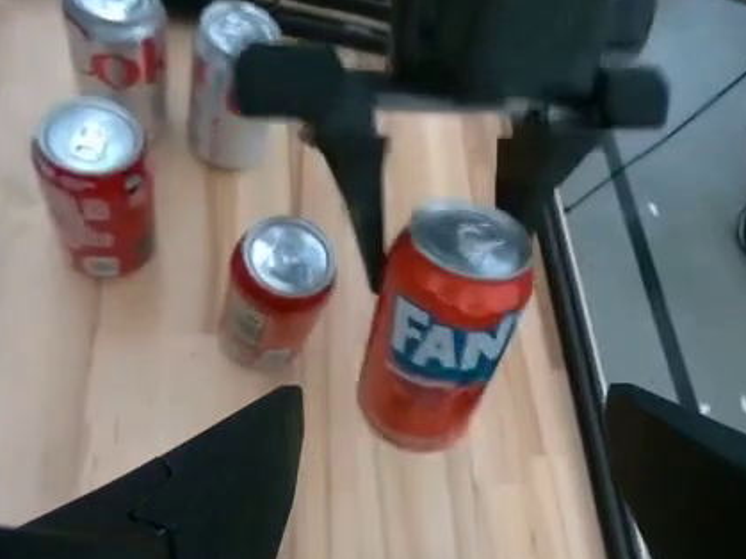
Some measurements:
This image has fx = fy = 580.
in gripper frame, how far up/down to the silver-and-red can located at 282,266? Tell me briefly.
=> Shift 1.6 inches down.
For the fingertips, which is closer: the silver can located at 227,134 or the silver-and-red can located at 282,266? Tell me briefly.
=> The silver-and-red can is closer.
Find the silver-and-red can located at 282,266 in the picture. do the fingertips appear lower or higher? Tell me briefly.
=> In the picture, the fingertips appear lower than the silver-and-red can located at 282,266.
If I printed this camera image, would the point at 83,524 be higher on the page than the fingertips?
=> No.
